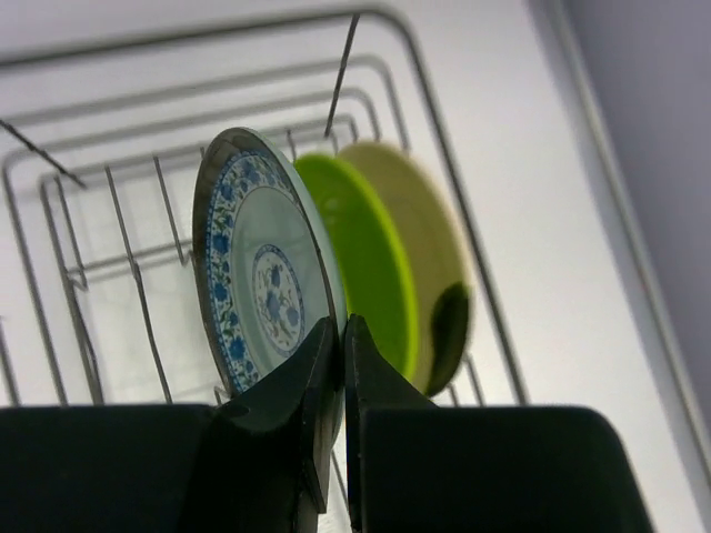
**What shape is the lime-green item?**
round, like a disc

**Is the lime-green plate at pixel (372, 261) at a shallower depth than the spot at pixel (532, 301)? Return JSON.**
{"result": true}

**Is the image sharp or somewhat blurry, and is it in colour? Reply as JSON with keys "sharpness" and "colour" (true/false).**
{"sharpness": "somewhat blurry", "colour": true}

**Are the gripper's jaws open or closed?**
closed on a plate

